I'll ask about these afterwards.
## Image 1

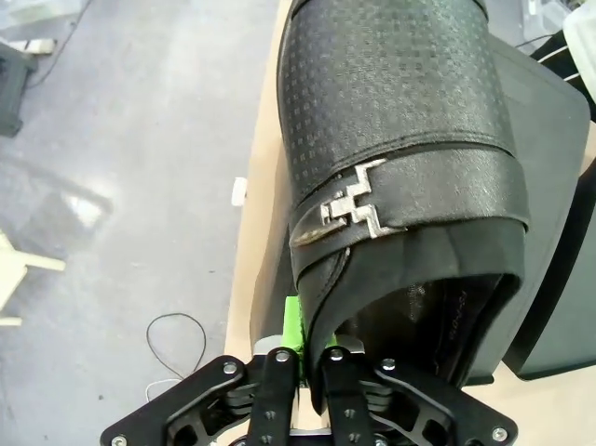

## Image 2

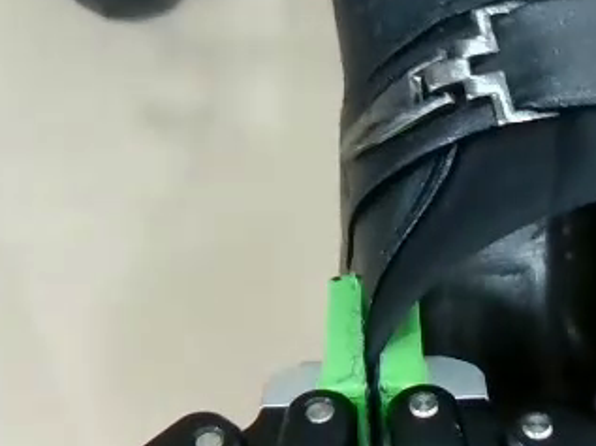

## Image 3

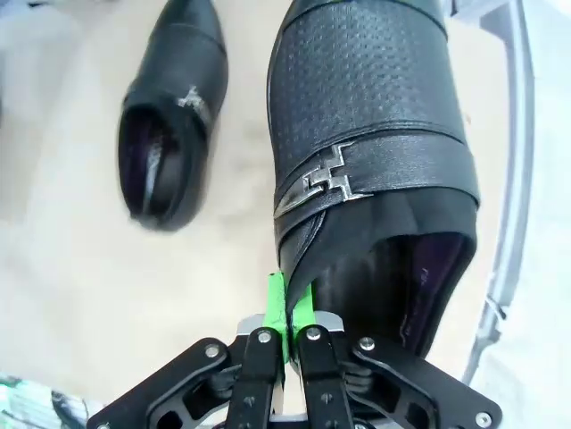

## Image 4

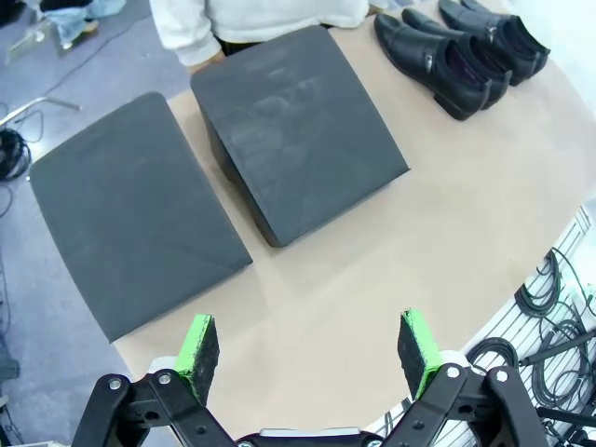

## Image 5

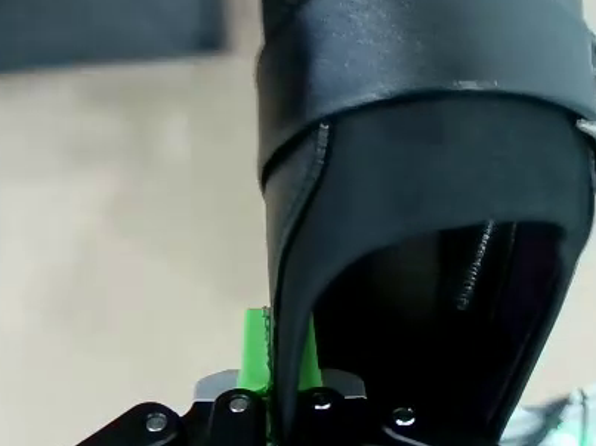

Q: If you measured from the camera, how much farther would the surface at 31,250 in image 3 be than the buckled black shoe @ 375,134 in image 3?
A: around 23.4 cm
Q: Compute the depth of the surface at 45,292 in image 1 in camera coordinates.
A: around 103.0 cm
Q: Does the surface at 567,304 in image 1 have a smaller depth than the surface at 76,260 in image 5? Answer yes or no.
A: yes
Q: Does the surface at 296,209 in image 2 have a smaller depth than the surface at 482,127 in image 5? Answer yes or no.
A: no
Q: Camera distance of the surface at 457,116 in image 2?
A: around 10.5 cm
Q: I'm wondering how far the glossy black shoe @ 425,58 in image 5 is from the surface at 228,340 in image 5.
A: around 29.9 cm
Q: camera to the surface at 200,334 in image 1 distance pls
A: around 112.6 cm
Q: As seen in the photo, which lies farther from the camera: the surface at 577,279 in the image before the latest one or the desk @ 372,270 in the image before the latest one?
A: the surface at 577,279 in the image before the latest one
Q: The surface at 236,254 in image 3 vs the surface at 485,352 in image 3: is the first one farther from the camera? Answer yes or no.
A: no
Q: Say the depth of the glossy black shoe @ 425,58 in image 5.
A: around 8.1 cm
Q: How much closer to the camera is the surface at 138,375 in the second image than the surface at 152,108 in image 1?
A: 64.7 cm
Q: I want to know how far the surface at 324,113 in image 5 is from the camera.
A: around 8.6 cm
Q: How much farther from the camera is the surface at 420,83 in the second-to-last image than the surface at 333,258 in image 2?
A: 16.9 cm
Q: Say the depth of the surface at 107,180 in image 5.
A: around 32.1 cm
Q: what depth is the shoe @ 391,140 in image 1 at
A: around 9.2 cm
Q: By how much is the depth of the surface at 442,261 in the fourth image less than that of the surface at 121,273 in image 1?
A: 58.1 cm
